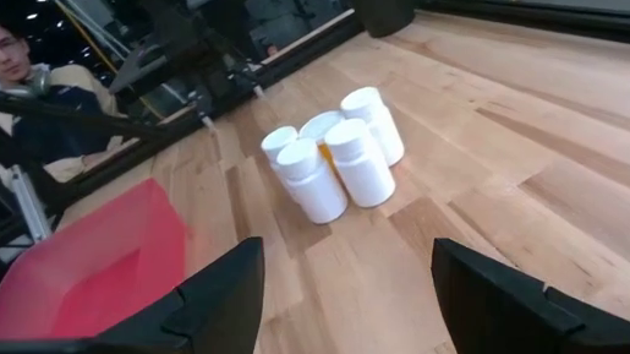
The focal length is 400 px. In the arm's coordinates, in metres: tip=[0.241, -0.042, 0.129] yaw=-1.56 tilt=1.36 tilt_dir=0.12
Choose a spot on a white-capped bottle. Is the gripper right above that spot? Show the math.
White-capped bottle: pixel (360, 161)
Spot straight below the gripper: below the image
Error right in the image ≈ -0.019 m
Error up in the image ≈ 0.194 m
Image right, in the arm's axes = (cos(yaw), sin(yaw)) = (cos(-1.56), sin(-1.56)) = (0.011, -1.000)
Image up, in the arm's axes = (-sin(yaw), cos(yaw)) = (1.000, 0.011)
Move = error right * image right + error up * image up = -0.019 * (0.011, -1.000) + 0.194 * (1.000, 0.011) = (0.194, 0.021) m
New position = tip + move = (0.241, -0.042) + (0.194, 0.021) = (0.435, -0.021) m
Distance to move = sqrt(0.194^2 + 0.021^2) = 0.195 m
Lined up (within 0.02 m)? 0.195 >= 0.02, so no
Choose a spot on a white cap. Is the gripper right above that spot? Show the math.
White cap: pixel (300, 158)
Spot straight below the gripper: below the image
Error right in the image ≈ -0.063 m
Error up in the image ≈ 0.201 m
Image right, in the arm's axes = (cos(yaw), sin(yaw)) = (cos(-1.56), sin(-1.56)) = (0.011, -1.000)
Image up, in the arm's axes = (-sin(yaw), cos(yaw)) = (1.000, 0.011)
Move = error right * image right + error up * image up = -0.063 * (0.011, -1.000) + 0.201 * (1.000, 0.011) = (0.200, 0.065) m
New position = tip + move = (0.241, -0.042) + (0.200, 0.065) = (0.441, 0.023) m
Distance to move = sqrt(0.200^2 + 0.065^2) = 0.210 m
Lined up (within 0.02 m)? 0.210 >= 0.02, so no
